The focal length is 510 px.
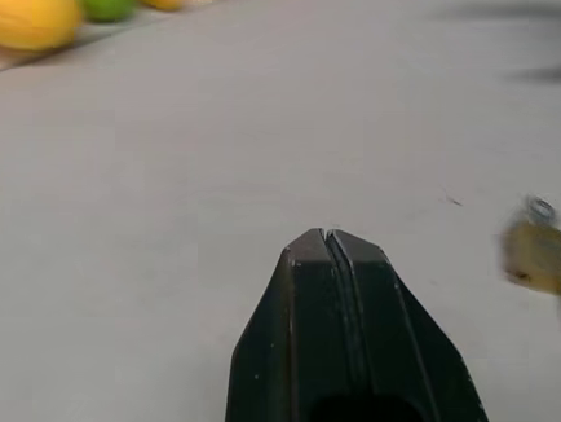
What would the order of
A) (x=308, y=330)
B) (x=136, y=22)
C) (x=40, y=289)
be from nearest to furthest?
(x=308, y=330)
(x=40, y=289)
(x=136, y=22)

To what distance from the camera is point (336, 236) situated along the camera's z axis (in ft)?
0.28

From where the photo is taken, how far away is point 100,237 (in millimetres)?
176

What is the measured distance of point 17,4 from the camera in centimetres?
23.6

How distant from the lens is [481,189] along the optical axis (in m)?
0.21

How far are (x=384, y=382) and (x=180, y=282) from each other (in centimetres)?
11.2

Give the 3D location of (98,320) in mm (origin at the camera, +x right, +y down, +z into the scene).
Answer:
(-54, 32, 151)

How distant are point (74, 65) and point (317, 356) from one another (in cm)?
23.8

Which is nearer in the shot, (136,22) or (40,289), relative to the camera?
(40,289)

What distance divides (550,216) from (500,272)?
4.3cm

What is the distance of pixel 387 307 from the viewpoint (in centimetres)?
6.9

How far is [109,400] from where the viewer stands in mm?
132

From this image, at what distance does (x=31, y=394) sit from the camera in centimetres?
13.3

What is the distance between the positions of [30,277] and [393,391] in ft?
0.46

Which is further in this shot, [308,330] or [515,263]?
[515,263]

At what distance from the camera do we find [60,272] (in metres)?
0.17

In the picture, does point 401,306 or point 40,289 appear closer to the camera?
point 401,306

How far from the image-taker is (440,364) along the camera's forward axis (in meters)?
0.06

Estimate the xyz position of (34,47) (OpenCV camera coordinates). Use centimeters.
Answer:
(-12.0, -8.0, 24.8)

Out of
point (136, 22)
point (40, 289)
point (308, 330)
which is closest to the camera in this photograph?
point (308, 330)

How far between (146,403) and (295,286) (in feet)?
0.26

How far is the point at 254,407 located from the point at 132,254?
0.12 m

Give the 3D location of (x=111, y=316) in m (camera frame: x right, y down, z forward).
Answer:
(-0.050, 0.031, 0.152)
